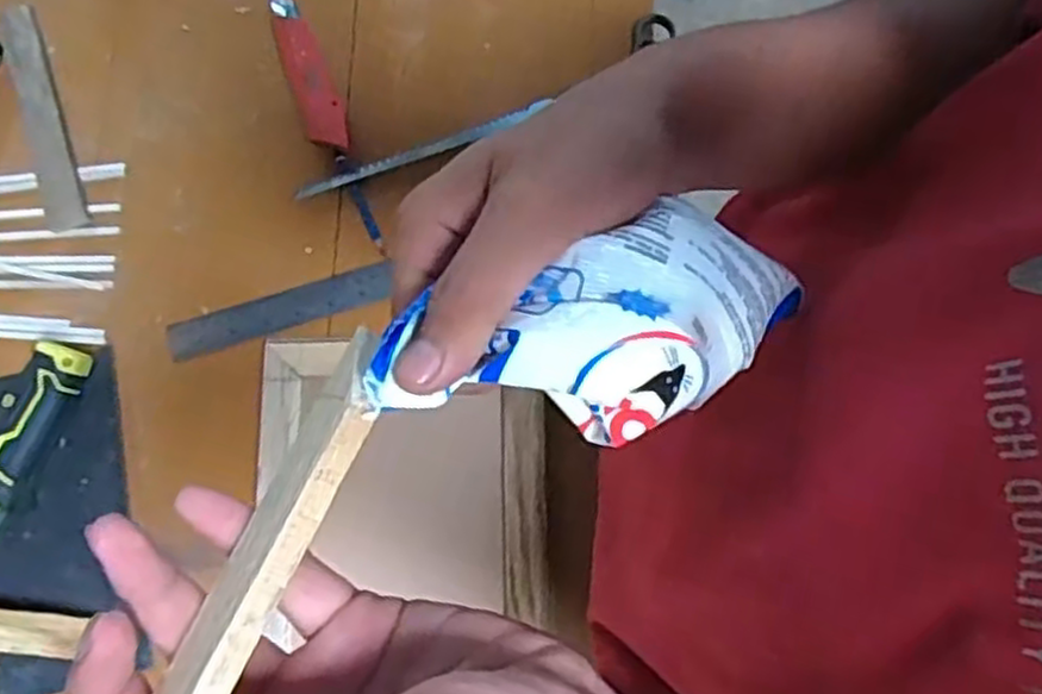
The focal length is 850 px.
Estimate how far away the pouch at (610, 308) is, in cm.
26.4
